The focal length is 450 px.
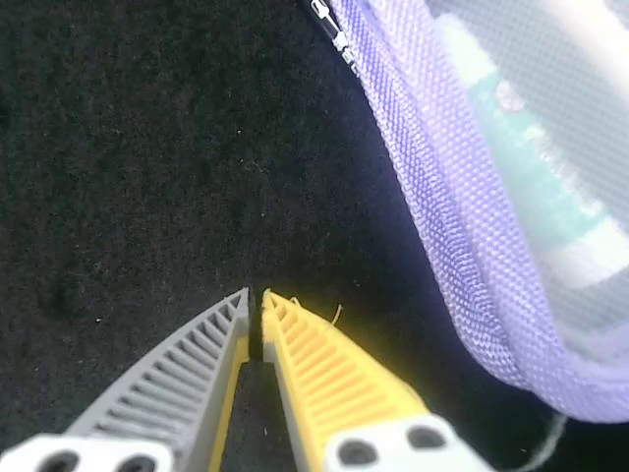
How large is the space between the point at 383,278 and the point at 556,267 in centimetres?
4.9

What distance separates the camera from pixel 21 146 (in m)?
0.145

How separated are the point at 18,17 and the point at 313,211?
0.117 m

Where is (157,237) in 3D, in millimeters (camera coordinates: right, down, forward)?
(-45, 2, 140)

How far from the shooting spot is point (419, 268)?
0.435 ft

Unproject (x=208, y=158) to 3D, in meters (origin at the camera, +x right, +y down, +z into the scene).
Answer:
(-0.029, -0.023, 0.140)

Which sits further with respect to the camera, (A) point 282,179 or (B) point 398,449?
(A) point 282,179

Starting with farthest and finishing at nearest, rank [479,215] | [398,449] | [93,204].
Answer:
[93,204]
[479,215]
[398,449]

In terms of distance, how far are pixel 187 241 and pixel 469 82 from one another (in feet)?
0.319

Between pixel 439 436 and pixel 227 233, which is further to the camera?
pixel 227 233

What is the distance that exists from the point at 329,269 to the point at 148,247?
0.057 metres

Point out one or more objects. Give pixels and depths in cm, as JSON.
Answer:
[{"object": "tube", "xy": [531, 167], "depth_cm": 12.9}]

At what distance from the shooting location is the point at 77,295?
140mm

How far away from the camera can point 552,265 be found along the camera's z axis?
0.128 metres

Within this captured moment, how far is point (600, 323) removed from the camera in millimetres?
127

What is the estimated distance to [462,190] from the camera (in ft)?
0.340

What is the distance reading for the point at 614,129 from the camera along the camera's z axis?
12.7 cm

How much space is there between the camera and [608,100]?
127mm
